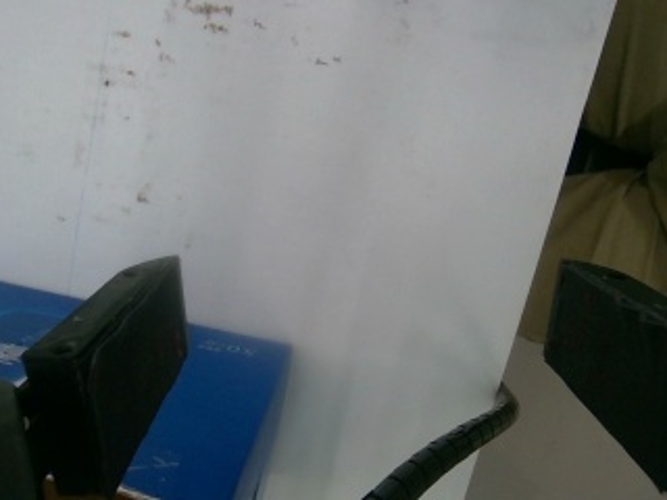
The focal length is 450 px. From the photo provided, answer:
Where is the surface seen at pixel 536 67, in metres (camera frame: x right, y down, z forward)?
(0.122, -0.110, 0.275)

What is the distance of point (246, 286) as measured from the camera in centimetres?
29.7

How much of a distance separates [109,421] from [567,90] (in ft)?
0.980

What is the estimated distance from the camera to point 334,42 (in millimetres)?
276

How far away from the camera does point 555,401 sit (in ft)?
3.168

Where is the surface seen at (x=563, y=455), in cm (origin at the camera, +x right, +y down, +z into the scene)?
(49.7, 44.4, 98.5)

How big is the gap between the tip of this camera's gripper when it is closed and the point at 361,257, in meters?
0.179

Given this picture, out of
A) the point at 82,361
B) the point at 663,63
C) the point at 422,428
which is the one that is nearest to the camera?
the point at 82,361

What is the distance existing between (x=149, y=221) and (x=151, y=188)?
0.022 m

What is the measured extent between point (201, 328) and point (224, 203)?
0.276 ft

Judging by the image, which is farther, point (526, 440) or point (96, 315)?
point (526, 440)

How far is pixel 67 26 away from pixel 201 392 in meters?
0.243

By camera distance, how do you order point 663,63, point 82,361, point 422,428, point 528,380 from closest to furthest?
point 82,361
point 422,428
point 663,63
point 528,380

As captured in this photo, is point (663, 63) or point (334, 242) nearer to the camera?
point (334, 242)

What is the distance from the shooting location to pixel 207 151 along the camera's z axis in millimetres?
286

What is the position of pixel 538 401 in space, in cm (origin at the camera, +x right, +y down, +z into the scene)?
(43.4, 32.1, 96.7)

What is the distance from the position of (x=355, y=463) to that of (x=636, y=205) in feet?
1.036

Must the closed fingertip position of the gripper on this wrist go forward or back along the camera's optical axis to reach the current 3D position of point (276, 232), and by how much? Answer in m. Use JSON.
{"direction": "forward", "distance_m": 0.178}

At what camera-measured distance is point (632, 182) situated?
40.8cm

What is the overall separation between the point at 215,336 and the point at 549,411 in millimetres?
914

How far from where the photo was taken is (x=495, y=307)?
0.294 m

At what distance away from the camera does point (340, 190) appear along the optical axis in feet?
0.942

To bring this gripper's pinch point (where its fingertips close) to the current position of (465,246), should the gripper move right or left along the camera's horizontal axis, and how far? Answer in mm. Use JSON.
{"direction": "right", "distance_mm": 77}

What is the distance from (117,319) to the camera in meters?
0.074

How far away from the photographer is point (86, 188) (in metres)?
0.292

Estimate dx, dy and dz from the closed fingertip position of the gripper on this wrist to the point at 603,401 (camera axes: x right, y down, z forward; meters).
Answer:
(0.043, 0.020, -0.030)

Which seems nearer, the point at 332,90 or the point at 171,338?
the point at 171,338
